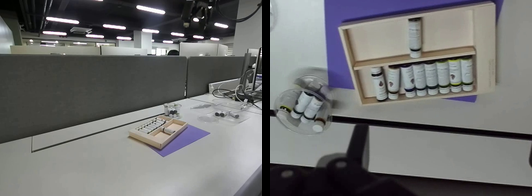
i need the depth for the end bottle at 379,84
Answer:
62.8 cm
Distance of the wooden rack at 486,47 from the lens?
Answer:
58.1 cm
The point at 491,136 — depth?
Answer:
73.4 cm
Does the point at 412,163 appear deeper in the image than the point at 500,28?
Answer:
yes
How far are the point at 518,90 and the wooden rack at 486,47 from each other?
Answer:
14.8 cm
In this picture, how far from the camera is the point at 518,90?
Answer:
66.3 cm
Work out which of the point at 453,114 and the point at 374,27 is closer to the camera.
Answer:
the point at 374,27
